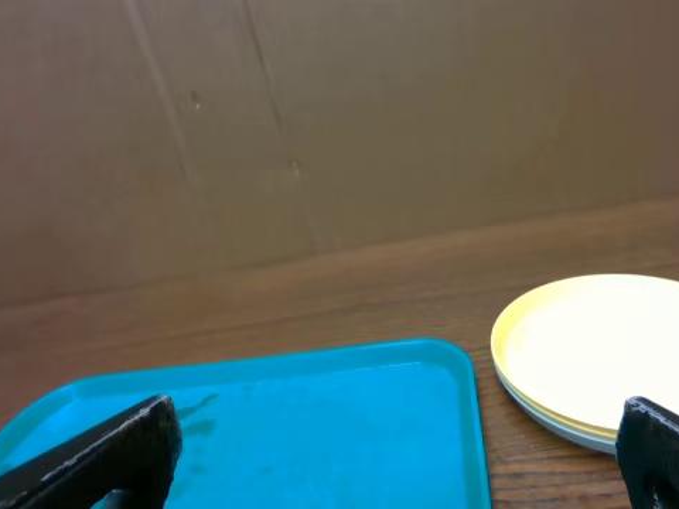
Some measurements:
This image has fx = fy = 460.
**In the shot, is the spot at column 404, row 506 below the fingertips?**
Yes.

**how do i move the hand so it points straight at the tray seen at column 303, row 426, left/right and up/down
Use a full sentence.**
In the plane normal to the approach direction, the tool must move to align with the tray seen at column 303, row 426 by 7.2 cm to the left and 19.5 cm down.

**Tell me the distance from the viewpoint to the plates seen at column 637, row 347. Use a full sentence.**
Looking through the camera, the plates seen at column 637, row 347 are about 35.0 cm away.

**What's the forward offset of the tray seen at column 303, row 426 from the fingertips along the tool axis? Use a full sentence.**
The tray seen at column 303, row 426 lies ahead of the gripper tips, along the gripper axis, by 19.1 cm.

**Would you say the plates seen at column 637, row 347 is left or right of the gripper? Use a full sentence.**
To bring the tool in line with the plates seen at column 637, row 347, nudge it right.

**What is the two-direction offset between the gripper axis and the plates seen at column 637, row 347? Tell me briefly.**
Move 18.4 cm to the right and 14.0 cm down.

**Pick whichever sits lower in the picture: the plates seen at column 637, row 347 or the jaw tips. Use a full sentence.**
The jaw tips are lower in the picture.

